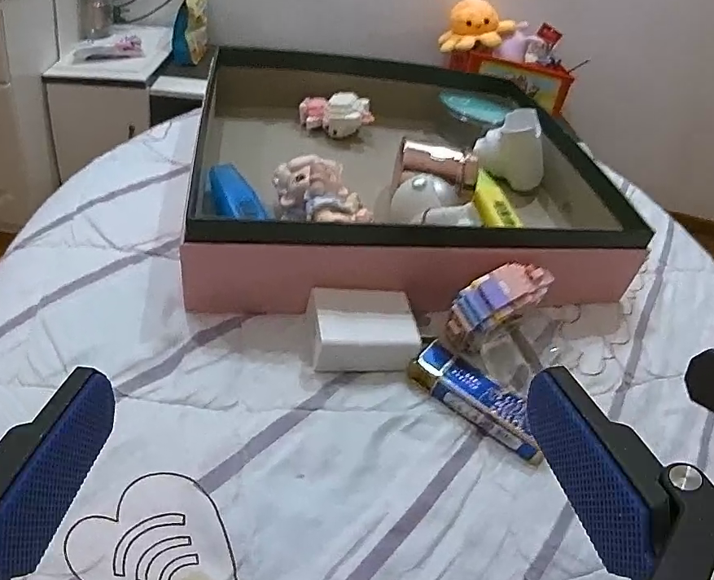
Prompt: What's the camera's distance to point (510, 444) (inches)?
Response: 8.8

Prompt: What's the camera's distance to point (688, 224) (inches)?
Response: 73.7

Prompt: What's the camera's distance to point (19, 156) (inches)?
Response: 39.2

Prompt: What's the camera's distance to point (425, 119) (inches)?
Response: 17.1

